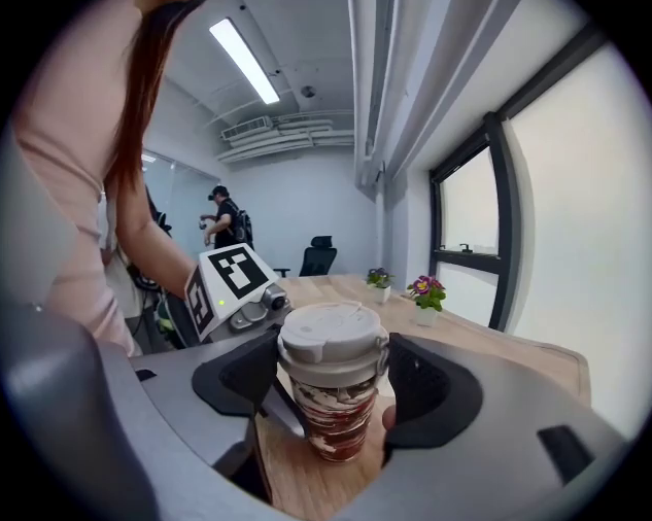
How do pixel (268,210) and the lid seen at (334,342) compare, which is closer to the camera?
the lid seen at (334,342)

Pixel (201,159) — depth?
around 2.1 meters

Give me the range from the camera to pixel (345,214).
around 2.6 meters

